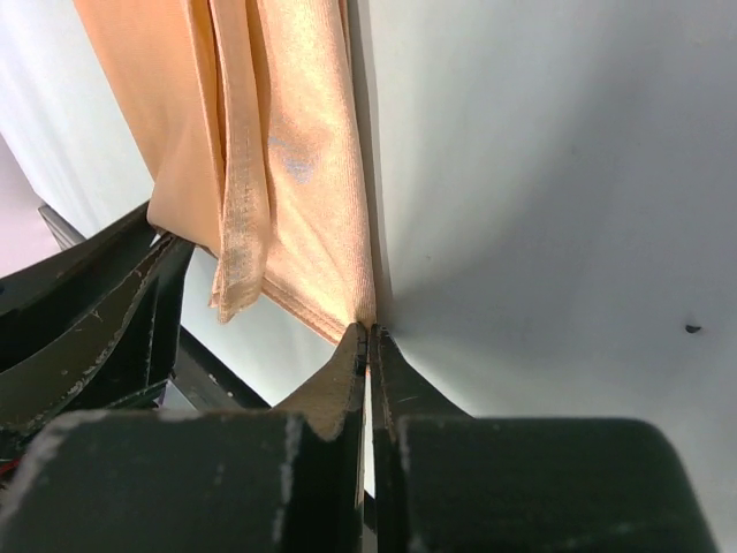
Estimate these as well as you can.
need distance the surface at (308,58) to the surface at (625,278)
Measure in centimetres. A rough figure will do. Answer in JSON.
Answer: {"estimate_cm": 9}
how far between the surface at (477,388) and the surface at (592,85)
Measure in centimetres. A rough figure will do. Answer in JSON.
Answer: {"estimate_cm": 9}
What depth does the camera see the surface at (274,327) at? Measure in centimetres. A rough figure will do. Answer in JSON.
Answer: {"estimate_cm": 23}
